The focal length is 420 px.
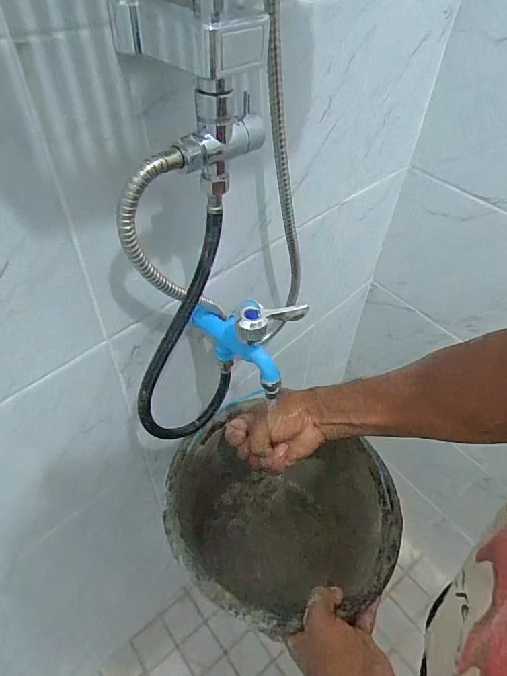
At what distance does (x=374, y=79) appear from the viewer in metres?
0.48

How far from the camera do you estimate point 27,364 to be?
13.83 inches

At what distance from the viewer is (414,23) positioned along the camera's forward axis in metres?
0.47

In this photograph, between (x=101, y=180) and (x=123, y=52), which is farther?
(x=101, y=180)

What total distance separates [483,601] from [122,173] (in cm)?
42.4

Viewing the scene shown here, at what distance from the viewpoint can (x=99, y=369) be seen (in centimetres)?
41.4

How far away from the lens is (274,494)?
621 millimetres

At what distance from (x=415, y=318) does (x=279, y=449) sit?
42.2cm

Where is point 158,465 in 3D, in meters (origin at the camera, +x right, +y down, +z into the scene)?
(-0.136, 0.182, 0.596)

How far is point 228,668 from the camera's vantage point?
2.900 ft

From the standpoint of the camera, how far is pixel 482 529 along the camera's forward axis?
2.845 feet

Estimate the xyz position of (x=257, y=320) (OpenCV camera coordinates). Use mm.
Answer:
(3, -16, 387)

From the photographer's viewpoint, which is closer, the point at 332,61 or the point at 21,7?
the point at 21,7

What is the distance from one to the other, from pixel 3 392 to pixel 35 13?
0.27 meters

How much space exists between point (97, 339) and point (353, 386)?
0.897 feet

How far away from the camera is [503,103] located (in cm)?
52.6

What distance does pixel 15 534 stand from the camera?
45.0cm

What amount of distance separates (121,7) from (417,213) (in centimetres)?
55.1

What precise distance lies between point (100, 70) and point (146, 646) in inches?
41.84

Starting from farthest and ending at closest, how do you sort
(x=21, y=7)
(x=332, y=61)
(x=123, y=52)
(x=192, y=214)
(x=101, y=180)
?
(x=332, y=61) → (x=192, y=214) → (x=101, y=180) → (x=123, y=52) → (x=21, y=7)

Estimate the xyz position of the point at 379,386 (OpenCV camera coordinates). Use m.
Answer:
(0.134, 0.051, 0.444)

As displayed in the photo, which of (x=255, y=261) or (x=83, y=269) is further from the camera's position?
(x=255, y=261)

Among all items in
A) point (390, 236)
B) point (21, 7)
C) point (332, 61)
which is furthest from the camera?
point (390, 236)
